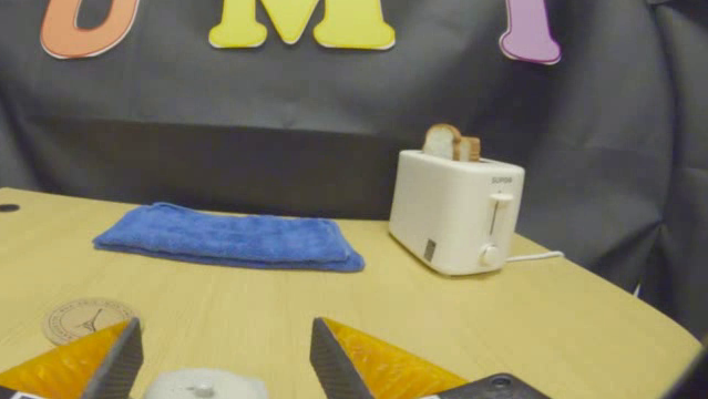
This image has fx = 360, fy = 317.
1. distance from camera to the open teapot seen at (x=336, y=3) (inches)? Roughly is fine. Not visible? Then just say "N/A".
N/A
2. Looking at this photo, what's the depth of the spot at (x=438, y=353) (inches)? Roughly is fine.
12in
3. What's the depth to the round coaster (inches)? Roughly is fine. Not visible? Then just say "N/A".
9in
4. Find a folded blue towel. Give the pixel, then the depth in inches. Not visible? Then just say "N/A".
(x=229, y=237), 18in
5. Now determine: the white toaster or the spot at (x=513, y=266), which is farther from the camera? Not visible? Then just say "N/A".
The spot at (x=513, y=266)
